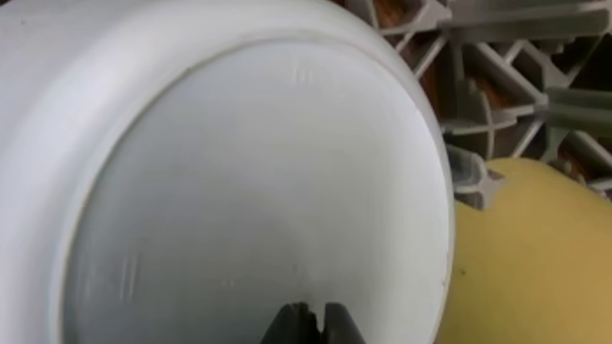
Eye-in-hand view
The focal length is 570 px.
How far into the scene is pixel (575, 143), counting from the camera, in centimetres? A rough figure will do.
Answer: 22cm
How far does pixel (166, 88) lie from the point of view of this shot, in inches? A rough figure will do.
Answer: 3in
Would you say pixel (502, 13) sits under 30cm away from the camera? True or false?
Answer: true
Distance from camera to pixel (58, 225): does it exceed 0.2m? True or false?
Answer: false
